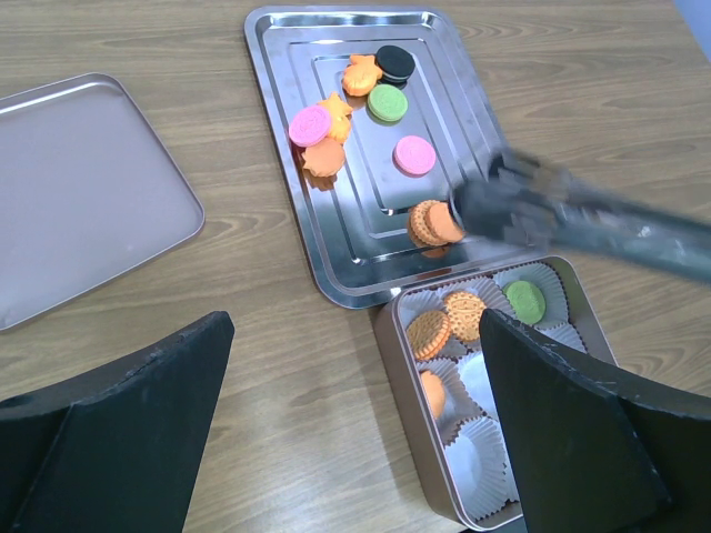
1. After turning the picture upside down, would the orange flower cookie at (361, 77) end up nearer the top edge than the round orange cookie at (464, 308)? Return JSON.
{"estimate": "no"}
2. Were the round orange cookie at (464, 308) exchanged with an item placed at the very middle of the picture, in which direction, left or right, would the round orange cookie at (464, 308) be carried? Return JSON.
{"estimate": "left"}
